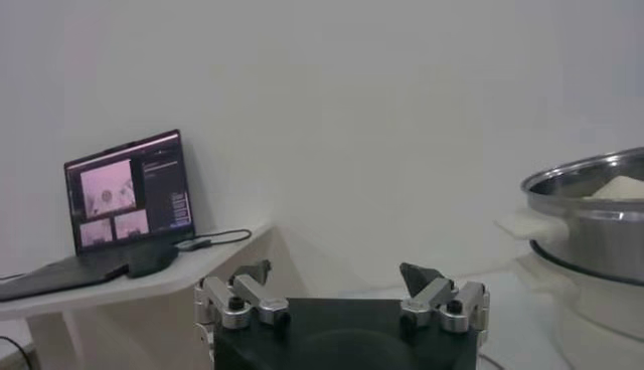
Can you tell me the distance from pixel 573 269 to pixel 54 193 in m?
1.171

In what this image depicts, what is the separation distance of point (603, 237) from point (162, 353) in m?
1.004

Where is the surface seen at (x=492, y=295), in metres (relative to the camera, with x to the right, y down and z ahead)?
(0.305, 0.196, 0.593)

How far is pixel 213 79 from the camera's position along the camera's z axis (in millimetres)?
777

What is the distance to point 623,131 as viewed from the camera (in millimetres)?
598

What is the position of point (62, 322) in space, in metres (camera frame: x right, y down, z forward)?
(-0.643, 0.335, 0.808)

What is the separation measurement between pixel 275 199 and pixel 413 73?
406 millimetres

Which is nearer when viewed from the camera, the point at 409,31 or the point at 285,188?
the point at 409,31

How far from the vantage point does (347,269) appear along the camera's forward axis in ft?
2.466

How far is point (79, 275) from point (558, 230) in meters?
0.728

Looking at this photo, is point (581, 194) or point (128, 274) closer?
point (581, 194)

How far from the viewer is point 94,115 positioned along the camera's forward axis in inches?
34.11

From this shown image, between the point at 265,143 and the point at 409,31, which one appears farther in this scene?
the point at 265,143

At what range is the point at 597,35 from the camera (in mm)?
596

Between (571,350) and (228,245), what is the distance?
50.7 cm

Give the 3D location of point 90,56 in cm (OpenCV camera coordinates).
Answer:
(-60.6, -33.6, 84.9)

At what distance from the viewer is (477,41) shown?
643mm

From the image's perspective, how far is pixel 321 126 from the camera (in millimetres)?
730

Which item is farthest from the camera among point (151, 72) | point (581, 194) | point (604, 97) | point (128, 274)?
point (151, 72)

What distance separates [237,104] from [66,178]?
0.535m

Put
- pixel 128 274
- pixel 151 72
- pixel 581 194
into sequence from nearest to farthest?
pixel 581 194, pixel 128 274, pixel 151 72

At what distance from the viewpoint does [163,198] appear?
802 millimetres

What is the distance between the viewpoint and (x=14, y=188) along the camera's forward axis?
0.953 m
